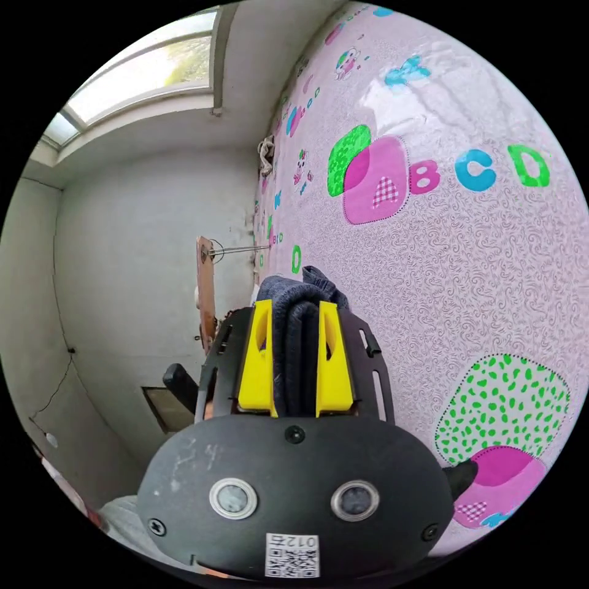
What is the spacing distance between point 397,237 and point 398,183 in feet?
0.30

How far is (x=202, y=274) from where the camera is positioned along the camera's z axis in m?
1.09

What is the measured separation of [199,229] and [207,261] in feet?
2.79

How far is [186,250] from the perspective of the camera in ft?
5.71

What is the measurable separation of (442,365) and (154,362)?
9.374 ft

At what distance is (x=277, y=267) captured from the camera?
94.6cm

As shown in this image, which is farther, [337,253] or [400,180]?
[337,253]

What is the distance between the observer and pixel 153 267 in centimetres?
161.8

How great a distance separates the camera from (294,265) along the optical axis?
0.68 m

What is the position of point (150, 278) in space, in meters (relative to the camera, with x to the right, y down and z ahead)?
(-1.767, -0.257, 1.631)

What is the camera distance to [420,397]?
183 mm

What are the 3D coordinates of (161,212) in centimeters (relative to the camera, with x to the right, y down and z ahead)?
(-161.1, -103.4, 151.2)

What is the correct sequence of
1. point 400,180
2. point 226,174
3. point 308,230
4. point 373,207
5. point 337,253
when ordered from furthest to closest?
point 226,174 → point 308,230 → point 337,253 → point 373,207 → point 400,180

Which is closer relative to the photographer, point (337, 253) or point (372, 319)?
point (372, 319)

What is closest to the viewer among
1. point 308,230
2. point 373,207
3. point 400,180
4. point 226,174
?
point 400,180

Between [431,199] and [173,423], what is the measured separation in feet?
12.47

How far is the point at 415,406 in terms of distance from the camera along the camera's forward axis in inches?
7.39

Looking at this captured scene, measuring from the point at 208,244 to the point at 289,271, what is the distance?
882mm

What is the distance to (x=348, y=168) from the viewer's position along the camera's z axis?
12.64 inches

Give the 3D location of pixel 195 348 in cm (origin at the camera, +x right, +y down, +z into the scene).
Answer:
(-135.0, 65.2, 201.6)

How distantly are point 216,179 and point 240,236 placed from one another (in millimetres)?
807

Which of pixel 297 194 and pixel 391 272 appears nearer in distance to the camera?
pixel 391 272

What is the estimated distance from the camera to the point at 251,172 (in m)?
1.80
